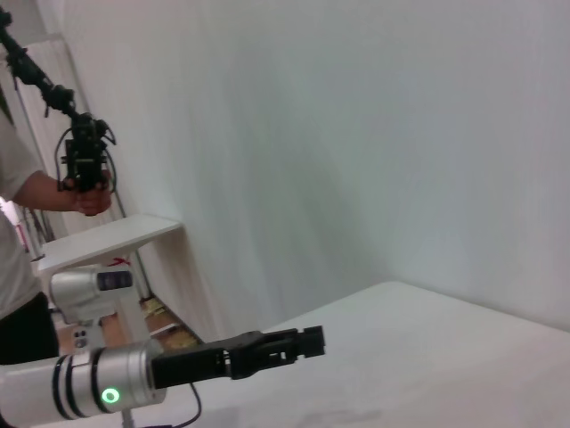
What depth does the camera see pixel <127, 362> at?
A: 79.7 centimetres
B: 43.1 centimetres
B
closer to camera: pixel <480, 366> or pixel <272, 243>?
A: pixel <272, 243>
B: pixel <480, 366>
B
How far away from the viewer does pixel <378, 234> sit?
A: 87.7 centimetres
B: 50.8 centimetres
C: 151.3 centimetres
A
What's the range from the camera to pixel <272, 161>?
A: 234.1 centimetres
B: 115.7 centimetres
C: 57.2 centimetres
B
